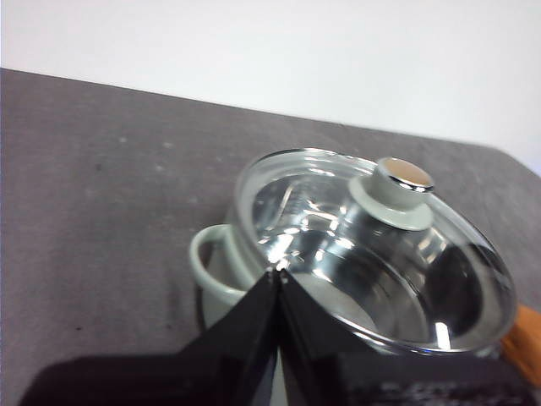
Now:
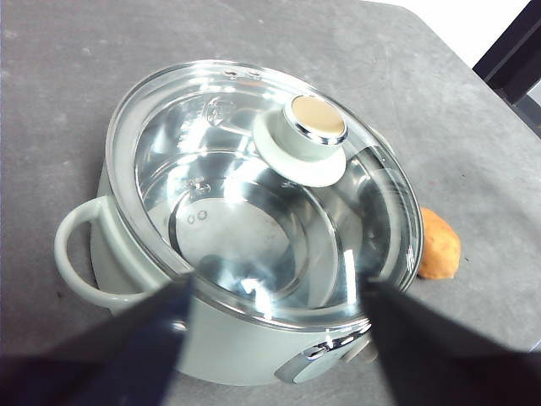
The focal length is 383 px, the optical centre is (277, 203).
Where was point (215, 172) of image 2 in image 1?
[311, 244]
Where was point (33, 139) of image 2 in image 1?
[171, 212]
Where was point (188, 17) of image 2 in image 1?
[297, 143]
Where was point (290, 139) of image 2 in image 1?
[383, 189]
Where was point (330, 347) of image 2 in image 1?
hidden
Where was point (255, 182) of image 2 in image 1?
[344, 257]
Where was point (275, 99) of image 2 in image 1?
hidden
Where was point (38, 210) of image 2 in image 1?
[165, 260]
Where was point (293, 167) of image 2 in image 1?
[385, 213]
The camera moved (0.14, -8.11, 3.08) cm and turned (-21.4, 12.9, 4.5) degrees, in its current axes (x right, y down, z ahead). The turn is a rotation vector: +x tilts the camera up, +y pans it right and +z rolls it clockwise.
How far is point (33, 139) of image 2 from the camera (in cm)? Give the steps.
Match in image 1: (171, 212)
Lens distortion: small
Without the rotation = (171, 212) rotated by (21.4, -12.9, -4.5) degrees = (54, 70)
Shift in y = 70 − 139 = -69 px
Pixels from centre = 70 − 203 = -133 px
Depth = (focal length × move down − pixels from centre × move ahead) / shift = (383 × (-8.11) − (-133) × 3.08) / (-69) = (-3106.13 − (-409.64)) / (-69) = -2696.49 / (-69) = 39.1 cm
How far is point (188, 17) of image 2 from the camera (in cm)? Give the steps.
Match in image 1: (297, 143)
Lens distortion: small
Without the rotation = (297, 143) rotated by (21.4, -12.9, -4.5) degrees = (194, -22)
Shift in y = -22 − 17 = -39 px
Pixels from centre = -22 − 203 = -225 px
Depth = (focal length × move down − pixels from centre × move ahead) / shift = (383 × (-8.11) − (-225) × 3.08) / (-39) = (-3106.13 − (-693)) / (-39) = -2413.13 / (-39) = 61.9 cm
